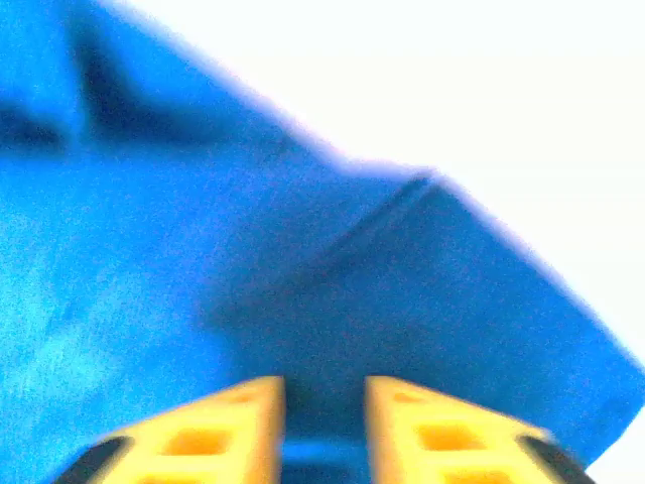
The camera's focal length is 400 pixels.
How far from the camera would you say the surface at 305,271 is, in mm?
90 millimetres
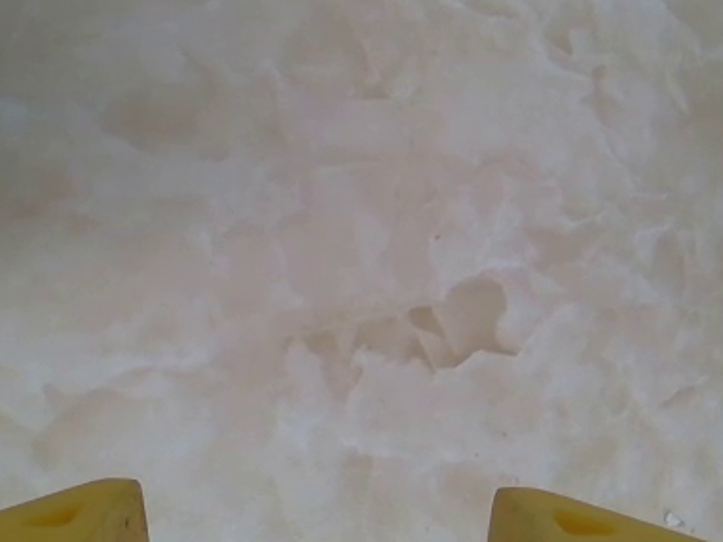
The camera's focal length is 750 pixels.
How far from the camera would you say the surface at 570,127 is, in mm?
269 millimetres
